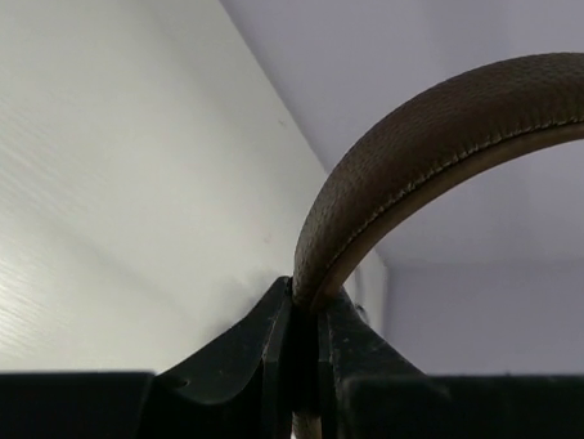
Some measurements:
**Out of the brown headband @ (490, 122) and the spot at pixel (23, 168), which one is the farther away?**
spot at pixel (23, 168)

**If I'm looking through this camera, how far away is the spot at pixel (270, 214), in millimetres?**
622

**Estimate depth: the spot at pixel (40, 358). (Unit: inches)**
13

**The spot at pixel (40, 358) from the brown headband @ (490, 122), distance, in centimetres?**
33

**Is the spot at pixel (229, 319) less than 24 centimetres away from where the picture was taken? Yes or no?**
no

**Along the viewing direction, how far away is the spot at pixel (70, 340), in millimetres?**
354

